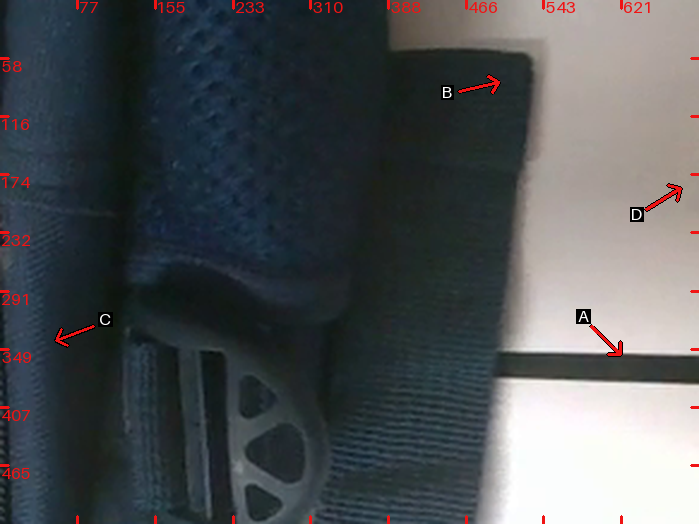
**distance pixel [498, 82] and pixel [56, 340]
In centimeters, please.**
7.5 cm

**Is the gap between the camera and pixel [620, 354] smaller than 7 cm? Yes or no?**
No

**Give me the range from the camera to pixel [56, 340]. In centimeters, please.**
13.7 cm

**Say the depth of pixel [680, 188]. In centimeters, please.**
13.1 cm

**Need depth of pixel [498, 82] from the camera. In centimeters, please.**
13.9 cm

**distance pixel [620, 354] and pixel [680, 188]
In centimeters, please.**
2.5 cm

